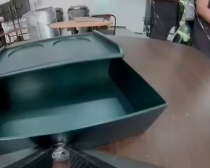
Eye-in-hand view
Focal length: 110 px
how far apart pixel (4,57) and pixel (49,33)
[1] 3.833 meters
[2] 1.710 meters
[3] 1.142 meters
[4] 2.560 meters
4
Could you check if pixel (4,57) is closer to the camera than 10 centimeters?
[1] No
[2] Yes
1
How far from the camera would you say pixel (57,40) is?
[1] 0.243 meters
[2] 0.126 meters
1
